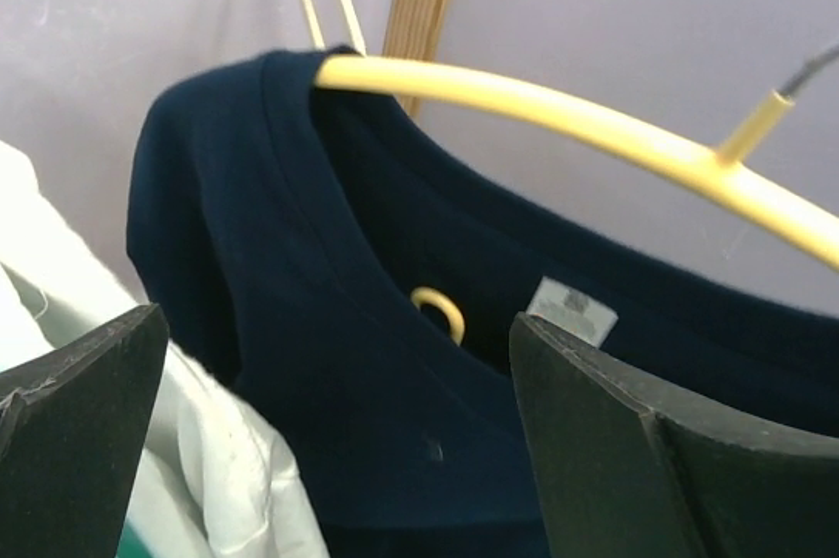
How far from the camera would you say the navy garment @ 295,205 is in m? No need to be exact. 0.20
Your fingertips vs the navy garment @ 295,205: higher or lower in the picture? lower
